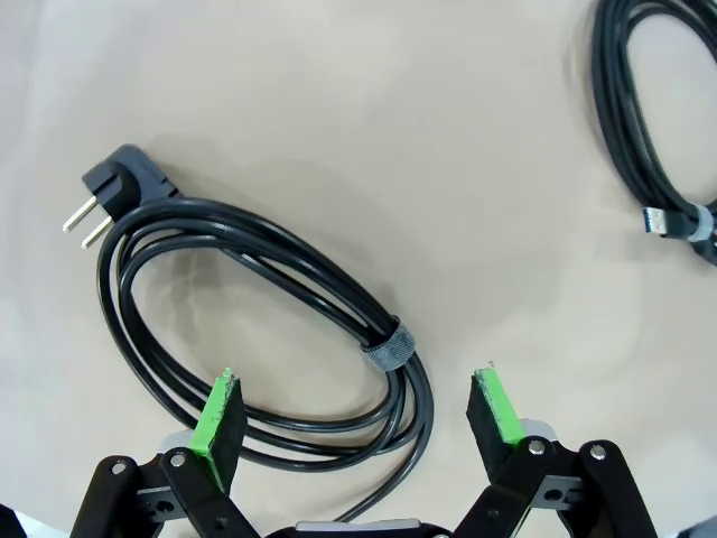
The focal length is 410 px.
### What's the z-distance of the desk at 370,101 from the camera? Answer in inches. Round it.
6 in

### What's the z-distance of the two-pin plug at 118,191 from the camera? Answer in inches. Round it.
5 in

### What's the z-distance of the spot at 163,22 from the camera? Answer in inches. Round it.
6 in

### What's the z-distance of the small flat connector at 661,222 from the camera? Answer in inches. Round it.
6 in

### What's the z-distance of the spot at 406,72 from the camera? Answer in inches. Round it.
6 in

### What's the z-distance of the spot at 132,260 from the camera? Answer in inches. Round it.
6 in

